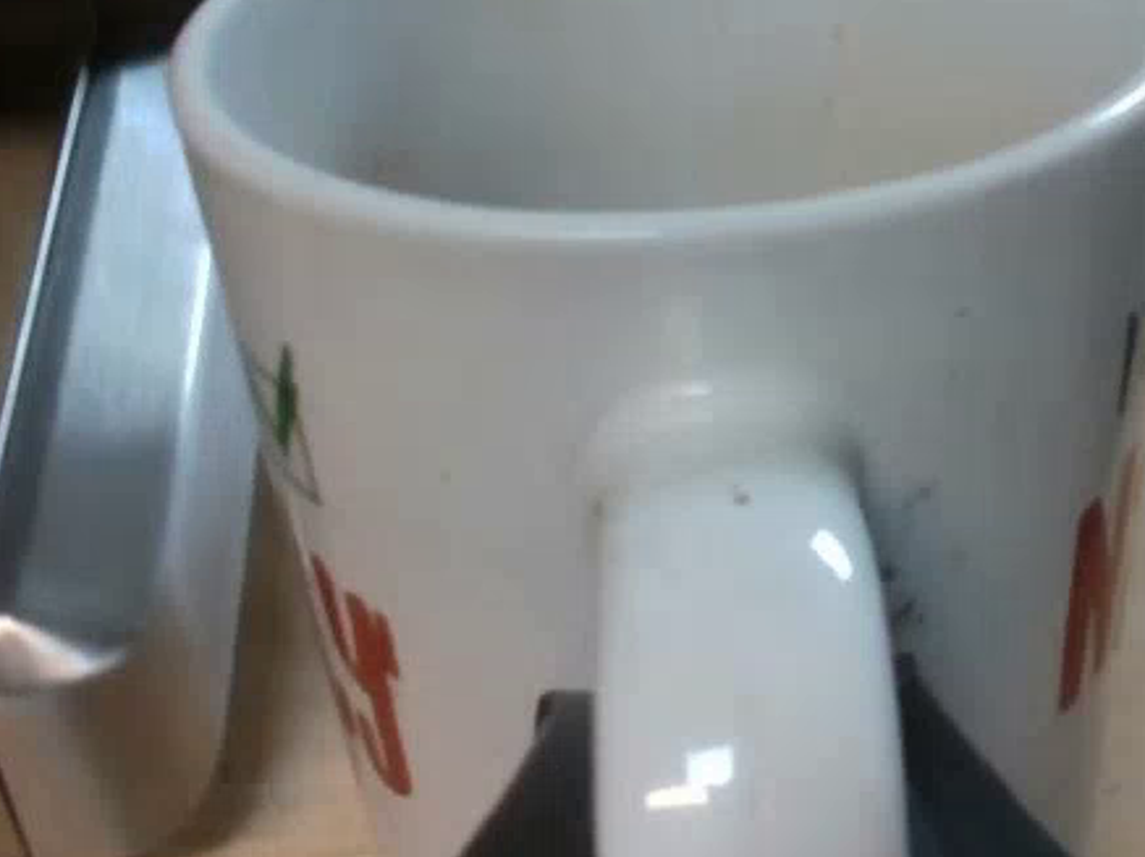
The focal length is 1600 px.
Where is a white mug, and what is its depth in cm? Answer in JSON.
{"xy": [700, 368], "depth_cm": 11.3}
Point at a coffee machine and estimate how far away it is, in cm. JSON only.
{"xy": [53, 420], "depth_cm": 23.6}
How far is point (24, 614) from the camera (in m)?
0.22
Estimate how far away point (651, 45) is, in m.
0.17
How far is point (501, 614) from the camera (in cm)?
13.0
